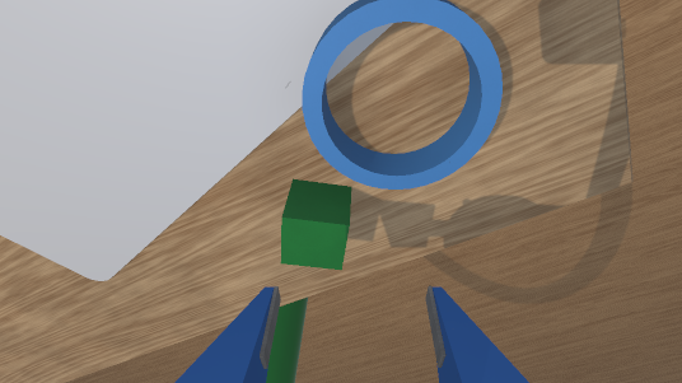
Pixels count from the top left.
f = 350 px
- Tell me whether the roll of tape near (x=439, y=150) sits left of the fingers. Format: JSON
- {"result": false}
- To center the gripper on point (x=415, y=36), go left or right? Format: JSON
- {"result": "right"}
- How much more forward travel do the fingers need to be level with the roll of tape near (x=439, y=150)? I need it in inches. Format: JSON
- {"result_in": 3.1}
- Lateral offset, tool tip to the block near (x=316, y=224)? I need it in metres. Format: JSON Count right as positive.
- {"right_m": -0.022}
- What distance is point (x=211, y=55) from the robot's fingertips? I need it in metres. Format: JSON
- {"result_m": 0.136}
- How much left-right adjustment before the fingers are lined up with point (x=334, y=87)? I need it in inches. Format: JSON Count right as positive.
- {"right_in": -0.4}
